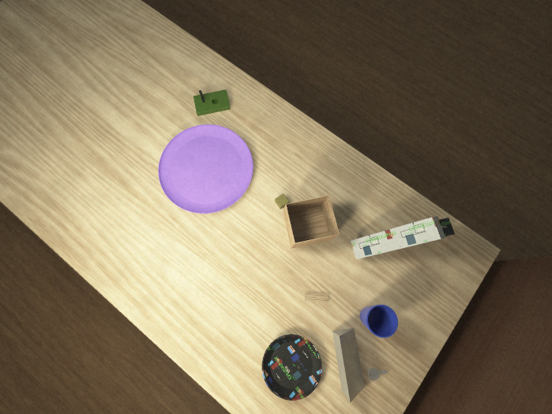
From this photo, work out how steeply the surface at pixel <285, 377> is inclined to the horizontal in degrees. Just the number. 0
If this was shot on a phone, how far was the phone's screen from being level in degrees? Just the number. 14
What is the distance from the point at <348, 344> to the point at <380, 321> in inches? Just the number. 4.3
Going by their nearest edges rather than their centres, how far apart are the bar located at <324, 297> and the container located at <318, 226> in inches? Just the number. 4.7
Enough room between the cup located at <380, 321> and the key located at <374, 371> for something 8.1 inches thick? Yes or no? No.
